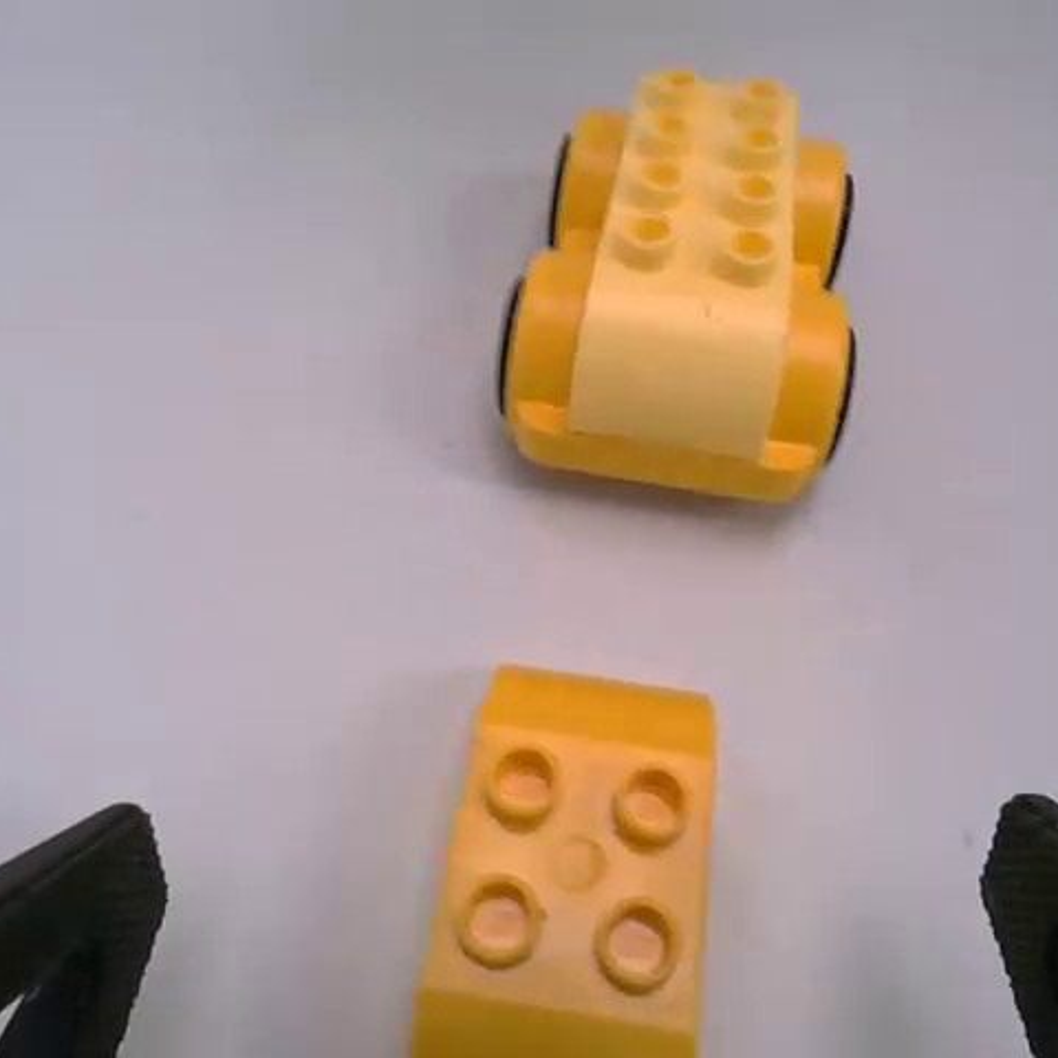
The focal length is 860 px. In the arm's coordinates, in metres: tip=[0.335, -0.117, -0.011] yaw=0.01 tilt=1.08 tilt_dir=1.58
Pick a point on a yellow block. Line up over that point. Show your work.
Yellow block: pixel (569, 913)
Where the gripper would land: (577, 870)
Offset right in the picture ≈ -0.001 m
Offset up in the picture ≈ -0.005 m
Picture right, in the arm's axes = (cos(yaw), sin(yaw)) = (cos(0.01), sin(0.01)) = (1.000, 0.010)
Picture up, in the arm's axes = (-sin(yaw), cos(yaw)) = (-0.010, 1.000)
Move = offset right * picture right + offset up * picture up = -0.001 * (1.000, 0.010) + (-0.005) * (-0.010, 1.000) = (-0.001, -0.005) m
New position = tip + move = (0.335, -0.117) + (-0.001, -0.005) = (0.334, -0.122) m
Length of the move = sqrt((-0.001)^2 + (-0.005)^2) = 0.005 m
Lined up already (within 0.02 m)? 0.005 < 0.02, so yes
